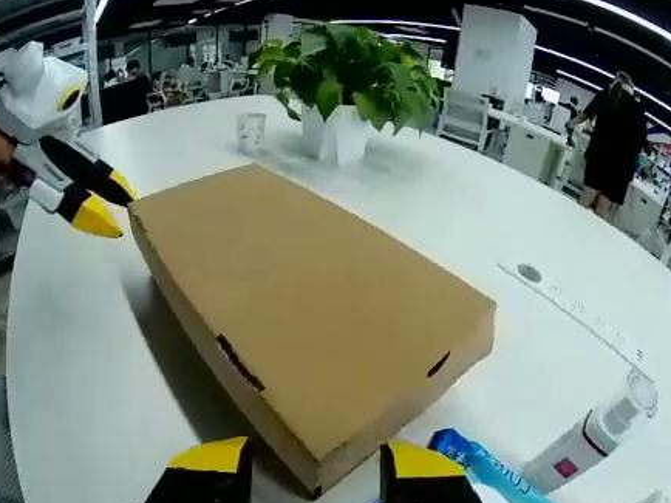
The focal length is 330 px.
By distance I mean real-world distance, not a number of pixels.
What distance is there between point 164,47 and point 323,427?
7.009 m

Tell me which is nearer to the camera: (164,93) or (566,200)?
(566,200)

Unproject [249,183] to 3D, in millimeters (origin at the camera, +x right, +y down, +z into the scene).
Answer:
(-83, -69, 311)

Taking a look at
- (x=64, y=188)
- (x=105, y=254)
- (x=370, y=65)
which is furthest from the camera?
(x=370, y=65)

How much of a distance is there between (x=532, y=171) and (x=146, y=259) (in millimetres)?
3132

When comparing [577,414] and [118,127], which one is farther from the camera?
[118,127]

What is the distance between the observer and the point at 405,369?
0.477 feet

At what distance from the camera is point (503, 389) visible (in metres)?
0.244

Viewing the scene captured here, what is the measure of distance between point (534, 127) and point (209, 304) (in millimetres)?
3354

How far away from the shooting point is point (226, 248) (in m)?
0.218

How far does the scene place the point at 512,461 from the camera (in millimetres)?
186

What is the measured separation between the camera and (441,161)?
0.798 metres

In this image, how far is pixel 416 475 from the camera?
7.7 centimetres

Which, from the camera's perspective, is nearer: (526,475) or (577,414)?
(526,475)

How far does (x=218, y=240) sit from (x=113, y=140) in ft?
3.283

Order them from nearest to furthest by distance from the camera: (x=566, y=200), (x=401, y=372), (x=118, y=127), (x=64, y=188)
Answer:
(x=401, y=372) < (x=64, y=188) < (x=566, y=200) < (x=118, y=127)

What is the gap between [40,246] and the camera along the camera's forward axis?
0.354m

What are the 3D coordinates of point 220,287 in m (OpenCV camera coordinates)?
(-0.068, 0.020, 0.184)

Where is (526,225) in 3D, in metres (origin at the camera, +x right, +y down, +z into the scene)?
(0.363, -0.059, 0.547)

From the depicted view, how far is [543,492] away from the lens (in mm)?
145

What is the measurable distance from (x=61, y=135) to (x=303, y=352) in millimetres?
306

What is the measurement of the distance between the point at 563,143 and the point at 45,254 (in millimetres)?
3431

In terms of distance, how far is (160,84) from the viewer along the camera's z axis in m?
4.371
